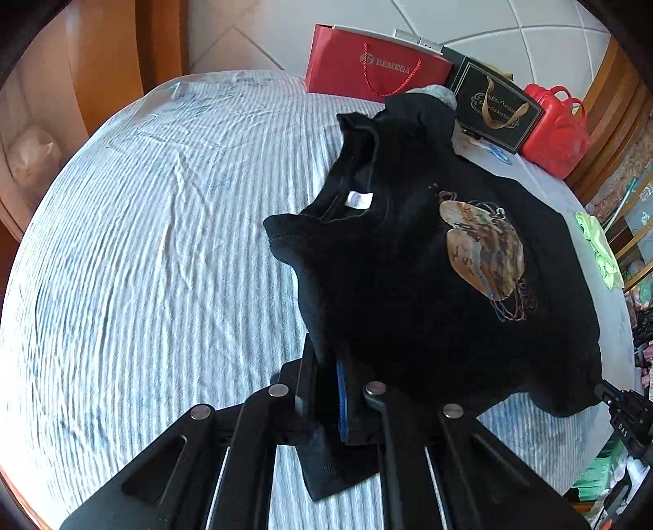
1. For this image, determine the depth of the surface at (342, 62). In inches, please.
13.0
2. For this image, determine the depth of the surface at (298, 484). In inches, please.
5.0
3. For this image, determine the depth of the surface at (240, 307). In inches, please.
7.1
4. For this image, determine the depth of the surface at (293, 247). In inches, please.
6.0
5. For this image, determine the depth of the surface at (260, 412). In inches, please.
2.6
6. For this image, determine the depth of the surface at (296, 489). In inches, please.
4.9
